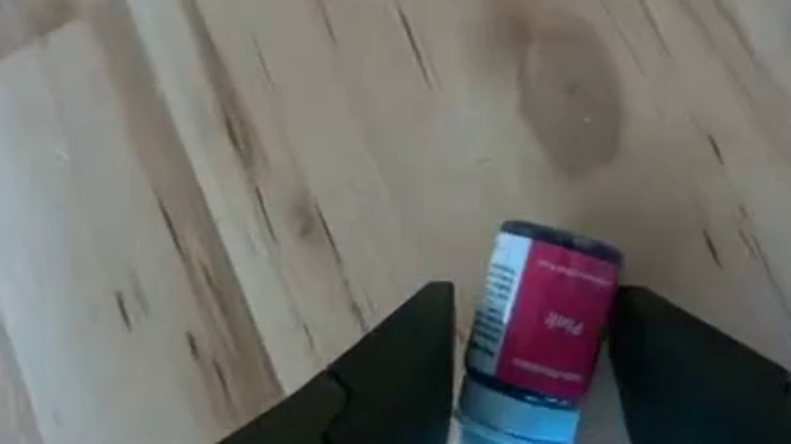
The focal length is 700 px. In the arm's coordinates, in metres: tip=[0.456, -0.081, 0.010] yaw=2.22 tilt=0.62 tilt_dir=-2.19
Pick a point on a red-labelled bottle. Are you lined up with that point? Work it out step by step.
Red-labelled bottle: pixel (532, 372)
Spot straight below the gripper: (549, 322)
Gap right in the picture ≈ 0.000 m
Gap up in the picture ≈ -0.007 m
Picture right, in the arm's axes = (cos(yaw), sin(yaw)) = (cos(2.22), sin(2.22)) = (-0.605, 0.797)
Picture up, in the arm's axes = (-sin(yaw), cos(yaw)) = (-0.797, -0.605)
Move = gap right × picture right + gap up × picture up = 0.000 × (-0.605, 0.797) + (-0.007) × (-0.797, -0.605) = (0.006, 0.004) m
New position = tip + move = (0.456, -0.081) + (0.006, 0.004) = (0.462, -0.077) m
Distance to move = √(0.006² + 0.004²) = 0.007 m
Lined up (within 0.02 m)? 0.007 < 0.02, so yes
